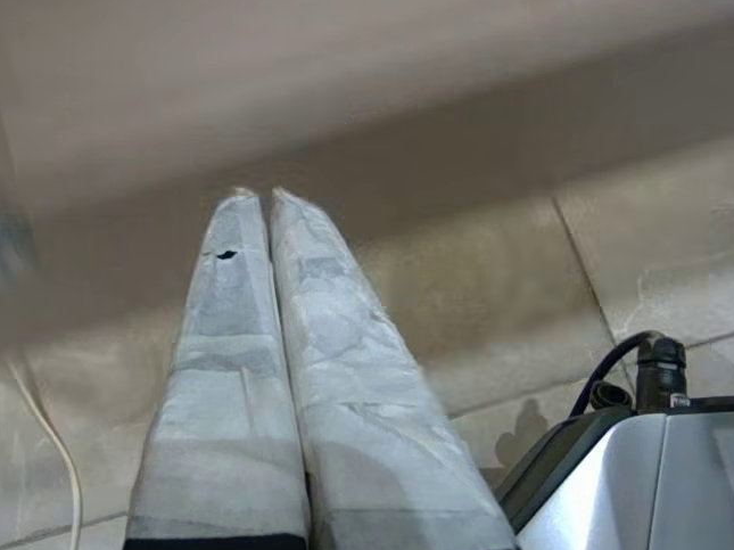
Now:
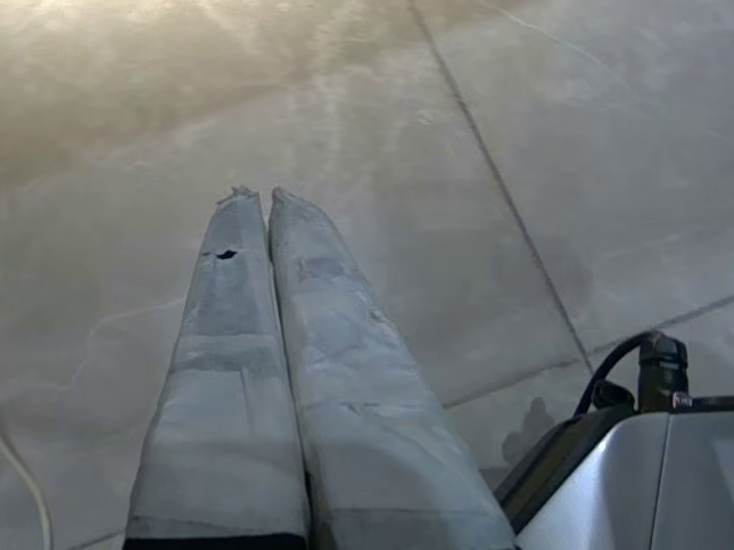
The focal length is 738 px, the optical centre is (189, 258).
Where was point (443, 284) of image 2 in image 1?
[485, 285]
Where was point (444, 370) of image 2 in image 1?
[481, 371]
